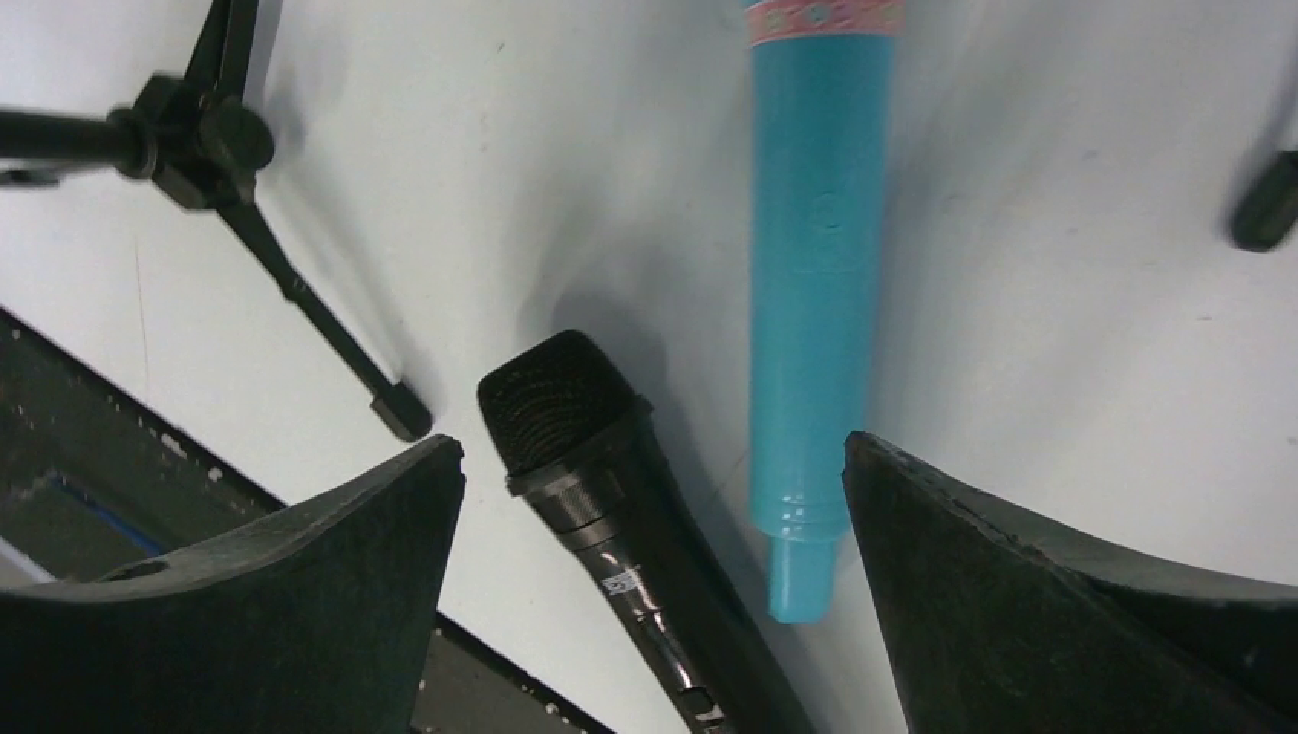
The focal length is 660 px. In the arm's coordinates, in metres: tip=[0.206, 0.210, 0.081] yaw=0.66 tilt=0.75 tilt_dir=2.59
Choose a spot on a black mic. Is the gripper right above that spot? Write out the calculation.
Black mic: pixel (565, 413)
Going straight down, the gripper lands at: (719, 383)
Error right in the image: about -0.035 m
Error up in the image: about -0.003 m
Image right, in the arm's axes = (cos(yaw), sin(yaw)) = (cos(0.66), sin(0.66)) = (0.790, 0.613)
Image up, in the arm's axes = (-sin(yaw), cos(yaw)) = (-0.613, 0.790)
Move = error right * image right + error up * image up = -0.035 * (0.790, 0.613) + (-0.003) * (-0.613, 0.790) = (-0.026, -0.024) m
Target = tip + move = (0.206, 0.210) + (-0.026, -0.024) = (0.180, 0.186) m
Distance to move = sqrt((-0.026)^2 + (-0.024)^2) = 0.035 m
Lined up (within 0.02 m)? 0.035 >= 0.02, so no
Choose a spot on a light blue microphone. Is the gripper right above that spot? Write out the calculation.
Light blue microphone: pixel (822, 42)
Going straight down, the gripper lands at: (719, 383)
Error right in the image: about 0.031 m
Error up in the image: about 0.089 m
Image right, in the arm's axes = (cos(yaw), sin(yaw)) = (cos(0.66), sin(0.66)) = (0.790, 0.613)
Image up, in the arm's axes = (-sin(yaw), cos(yaw)) = (-0.613, 0.790)
Move = error right * image right + error up * image up = 0.031 * (0.790, 0.613) + 0.089 * (-0.613, 0.790) = (-0.030, 0.089) m
Target = tip + move = (0.206, 0.210) + (-0.030, 0.089) = (0.176, 0.299) m
Distance to move = sqrt((-0.030)^2 + 0.089^2) = 0.094 m
Lined up (within 0.02 m)? 0.094 >= 0.02, so no
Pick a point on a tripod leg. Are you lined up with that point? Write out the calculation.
Tripod leg: pixel (222, 49)
Going straight down, the gripper lands at: (719, 383)
Error right in the image: about -0.160 m
Error up in the image: about 0.107 m
Image right, in the arm's axes = (cos(yaw), sin(yaw)) = (cos(0.66), sin(0.66)) = (0.790, 0.613)
Image up, in the arm's axes = (-sin(yaw), cos(yaw)) = (-0.613, 0.790)
Move = error right * image right + error up * image up = -0.160 * (0.790, 0.613) + 0.107 * (-0.613, 0.790) = (-0.192, -0.014) m
Target = tip + move = (0.206, 0.210) + (-0.192, -0.014) = (0.014, 0.196) m
Distance to move = sqrt((-0.192)^2 + (-0.014)^2) = 0.193 m
Lined up (within 0.02 m)? 0.193 >= 0.02, so no
